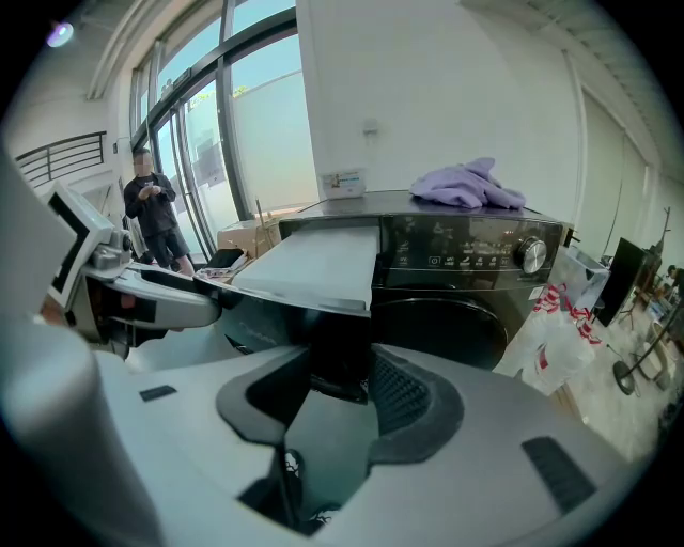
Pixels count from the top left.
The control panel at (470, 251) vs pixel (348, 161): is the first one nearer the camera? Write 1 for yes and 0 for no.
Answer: 1
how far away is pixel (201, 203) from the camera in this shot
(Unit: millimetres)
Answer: 1561
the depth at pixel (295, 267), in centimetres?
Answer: 17.4
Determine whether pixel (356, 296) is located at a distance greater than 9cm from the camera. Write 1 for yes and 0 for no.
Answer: 1
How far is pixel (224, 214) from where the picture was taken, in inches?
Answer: 62.2
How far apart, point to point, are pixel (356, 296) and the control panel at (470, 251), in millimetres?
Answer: 215
